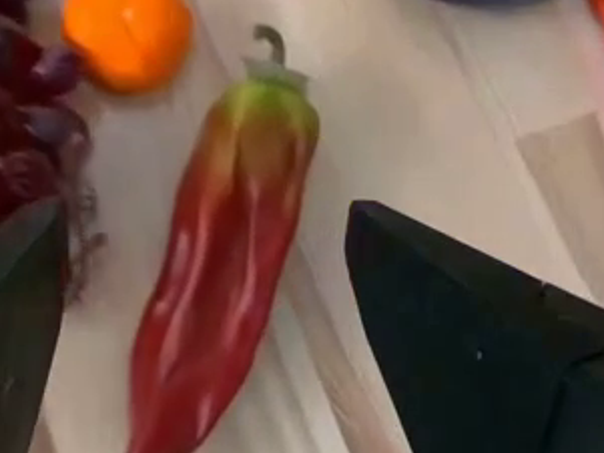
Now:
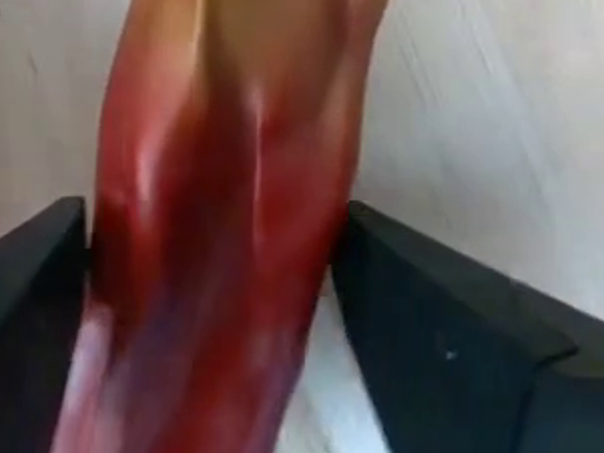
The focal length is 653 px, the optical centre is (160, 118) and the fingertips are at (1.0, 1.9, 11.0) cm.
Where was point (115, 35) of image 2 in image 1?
[185, 159]
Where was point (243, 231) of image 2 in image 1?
[246, 250]
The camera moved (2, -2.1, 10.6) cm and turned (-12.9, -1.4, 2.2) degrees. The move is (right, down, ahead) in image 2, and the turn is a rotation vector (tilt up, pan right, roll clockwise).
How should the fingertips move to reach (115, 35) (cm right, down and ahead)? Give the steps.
Match in image 1: (185, 159)
Lens distortion: small
Without the rotation = (185, 159) rotated by (12.9, 1.4, -2.2) degrees = (200, 10)
Parallax in x = 200 - 115 = 85 px
Pixels from centre = 200 - 160 = 40 px
Depth = (focal length * move right - pixels from centre * move ahead) / parallax = (653 * 2 - 40 * 10.6) / 85 = (1306 - 424) / 85 = 882 / 85 = 10.4 cm
Right of the camera = (x - centre x) * depth / focal length = (115 - 160) * 10.4 / 653 = -0.7 cm
Down from the camera = (y - centre y) * depth / focal length = (35 - 118) * 10.4 / 653 = -1.3 cm
Offset = (right, down, depth) - fingertips = (-0.7, -1.3, 10.4) - (1.0, 1.9, 11.0) = (-1.7, -3.2, -0.6) cm
Between the fingers? no
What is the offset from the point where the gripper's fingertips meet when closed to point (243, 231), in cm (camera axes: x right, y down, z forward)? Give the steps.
Match in image 1: (246, 250)
Lens distortion: small
Without the rotation = (246, 250) rotated by (12.9, 1.4, -2.2) degrees = (263, 98)
Parallax in y = 98 - 231 = -133 px
Pixels from centre = 98 - 118 = -20 px
Depth = (focal length * move down - pixels from centre * move ahead) / parallax = (653 * (-2.1) - (-20) * 10.6) / (-133) = (-1371.3 - (-212)) / (-133) = -1159.3 / (-133) = 8.7 cm
Right of the camera = (x - centre x) * depth / focal length = (243 - 160) * 8.7 / 653 = 1.1 cm
Down from the camera = (y - centre y) * depth / focal length = (231 - 118) * 8.7 / 653 = 1.5 cm
Offset = (right, down, depth) - fingertips = (1.1, 1.5, 8.7) - (1.0, 1.9, 11.0) = (0.1, -0.4, -2.3) cm
Between the fingers? maybe
